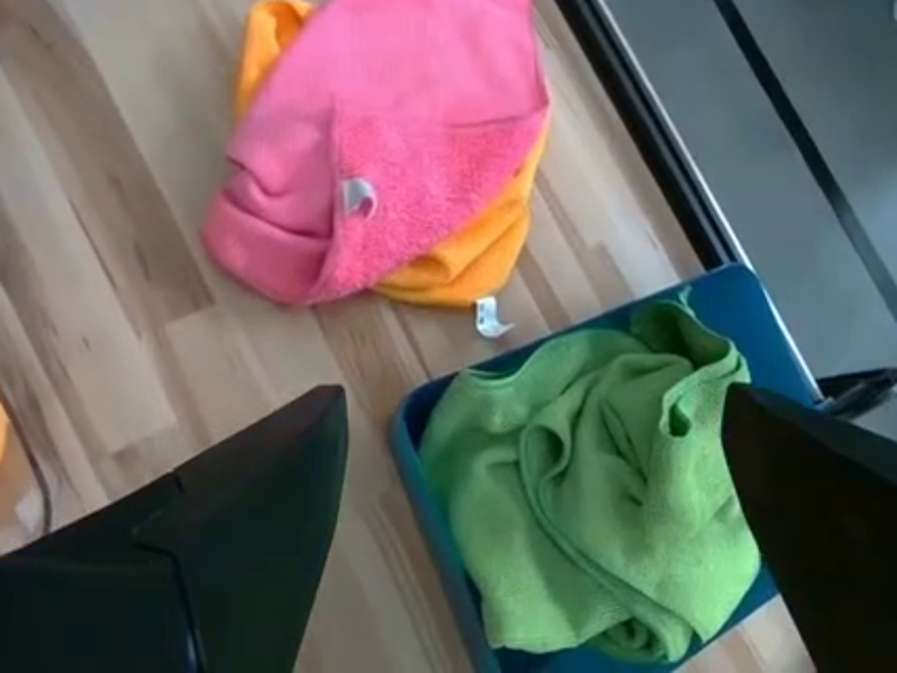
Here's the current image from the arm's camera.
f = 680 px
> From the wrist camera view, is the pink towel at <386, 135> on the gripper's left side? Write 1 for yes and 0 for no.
1
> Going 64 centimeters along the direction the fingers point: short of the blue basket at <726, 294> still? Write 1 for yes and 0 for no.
0
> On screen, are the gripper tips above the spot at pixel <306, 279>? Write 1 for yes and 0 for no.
0
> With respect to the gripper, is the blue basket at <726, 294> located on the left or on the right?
right
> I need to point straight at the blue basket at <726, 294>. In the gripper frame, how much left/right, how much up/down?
right: 14.6 centimeters and down: 9.5 centimeters
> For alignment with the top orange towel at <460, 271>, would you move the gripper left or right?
left
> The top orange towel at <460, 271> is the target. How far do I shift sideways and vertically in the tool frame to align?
left: 2.3 centimeters and down: 7.4 centimeters
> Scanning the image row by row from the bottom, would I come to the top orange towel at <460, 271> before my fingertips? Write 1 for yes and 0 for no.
0
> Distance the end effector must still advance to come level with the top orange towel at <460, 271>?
29.7 centimeters
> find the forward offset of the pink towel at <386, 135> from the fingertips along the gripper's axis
29.6 centimeters
